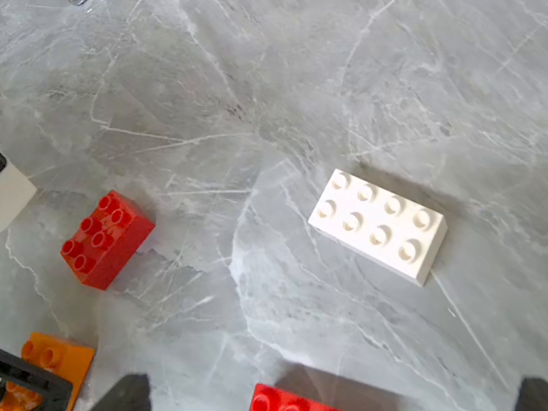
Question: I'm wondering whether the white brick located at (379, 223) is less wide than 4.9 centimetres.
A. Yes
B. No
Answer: A

